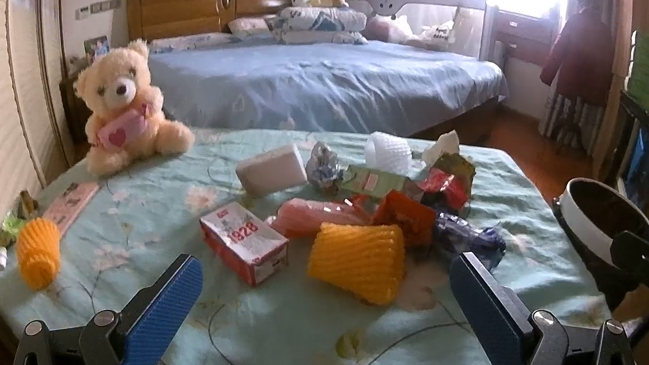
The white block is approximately 52 mm in width.
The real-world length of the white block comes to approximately 82 mm.
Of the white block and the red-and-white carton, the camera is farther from the white block.
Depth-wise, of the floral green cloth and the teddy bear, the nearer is the floral green cloth.
